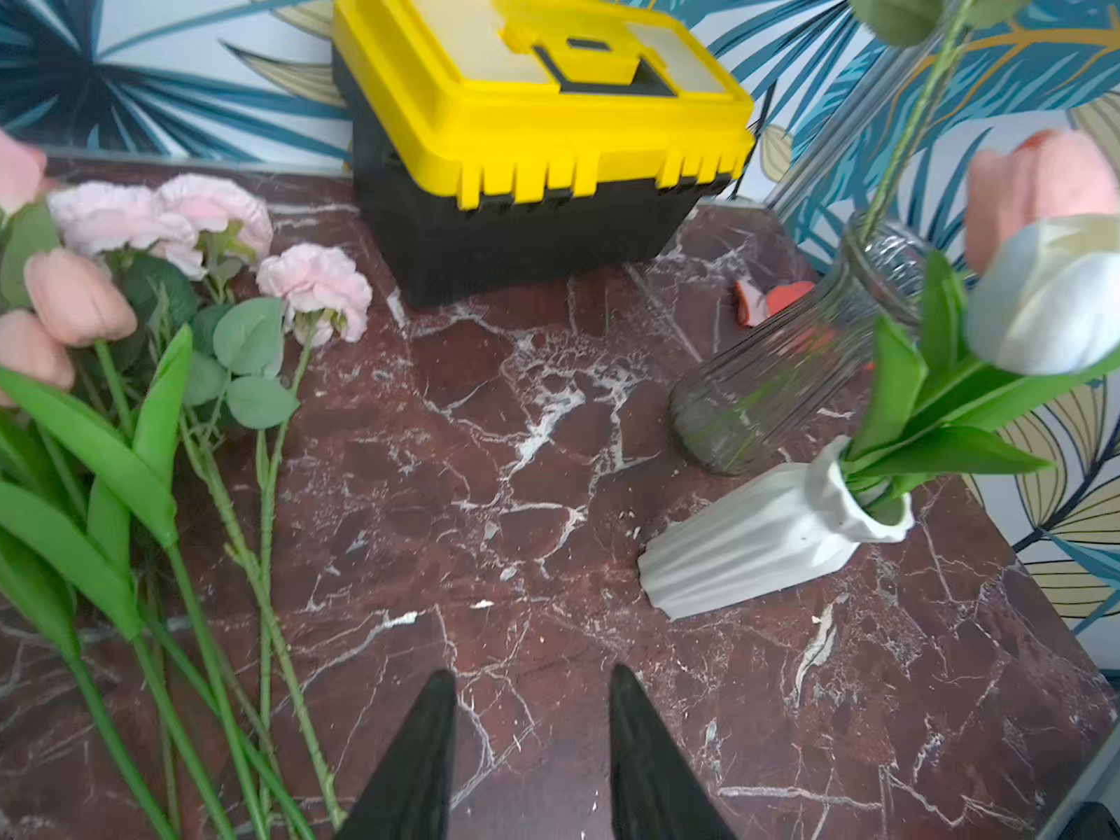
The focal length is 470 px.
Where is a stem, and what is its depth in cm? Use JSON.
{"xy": [99, 345], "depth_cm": 24.5}
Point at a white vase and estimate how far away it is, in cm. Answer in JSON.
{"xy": [785, 529], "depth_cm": 25.3}
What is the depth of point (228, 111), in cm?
42.6
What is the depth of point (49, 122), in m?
0.39
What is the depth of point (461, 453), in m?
0.37
